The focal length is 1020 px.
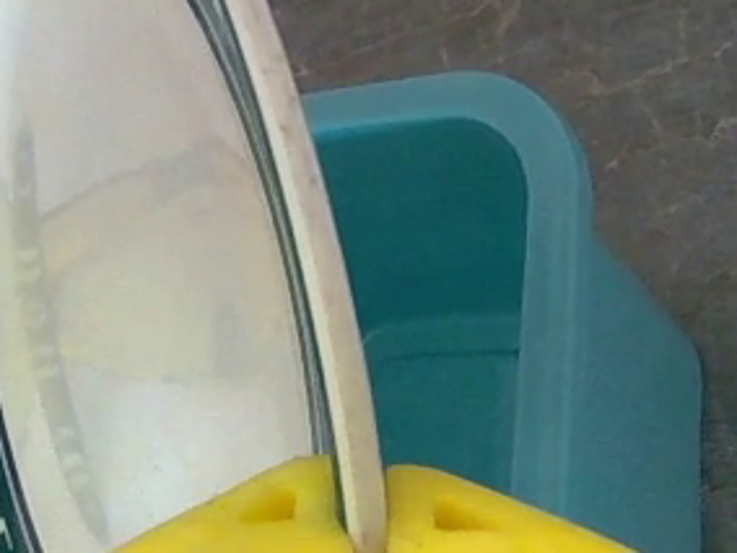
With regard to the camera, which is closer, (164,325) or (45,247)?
(164,325)

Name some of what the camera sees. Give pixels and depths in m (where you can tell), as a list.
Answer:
- green-rimmed round white plate [118,247]: 0.172 m
- teal rectangular plastic bin [605,346]

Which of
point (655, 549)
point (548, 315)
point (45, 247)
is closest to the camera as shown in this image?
point (45, 247)

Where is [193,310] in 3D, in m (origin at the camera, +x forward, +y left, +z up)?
(0.156, 0.026, -0.005)

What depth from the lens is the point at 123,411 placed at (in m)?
0.183

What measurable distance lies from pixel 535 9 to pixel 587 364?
0.306 meters

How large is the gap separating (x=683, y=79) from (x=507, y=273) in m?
0.128

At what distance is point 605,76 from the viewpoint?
480mm

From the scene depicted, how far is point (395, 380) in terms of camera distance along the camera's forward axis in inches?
19.49

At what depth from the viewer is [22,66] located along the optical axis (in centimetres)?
18.0

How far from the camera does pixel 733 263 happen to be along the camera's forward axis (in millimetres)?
421

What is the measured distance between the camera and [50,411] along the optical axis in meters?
0.203

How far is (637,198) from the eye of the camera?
0.453m

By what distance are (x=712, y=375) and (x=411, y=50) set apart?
0.808 feet

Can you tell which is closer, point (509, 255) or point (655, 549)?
point (655, 549)

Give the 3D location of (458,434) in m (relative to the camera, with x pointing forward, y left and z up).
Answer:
(0.467, -0.040, -0.069)

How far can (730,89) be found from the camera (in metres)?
0.442

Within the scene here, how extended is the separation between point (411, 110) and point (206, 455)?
16.7 cm
